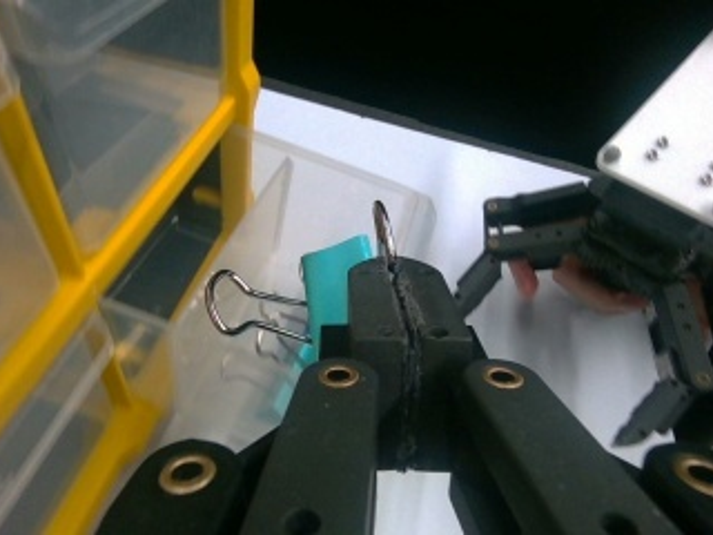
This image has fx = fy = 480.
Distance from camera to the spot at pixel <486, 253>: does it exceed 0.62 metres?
No
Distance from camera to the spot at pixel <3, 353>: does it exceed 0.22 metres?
No
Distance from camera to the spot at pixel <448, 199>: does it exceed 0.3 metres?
Yes
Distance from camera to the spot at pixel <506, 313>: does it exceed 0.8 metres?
No
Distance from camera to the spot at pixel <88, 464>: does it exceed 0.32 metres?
No
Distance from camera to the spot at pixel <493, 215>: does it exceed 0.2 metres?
Yes
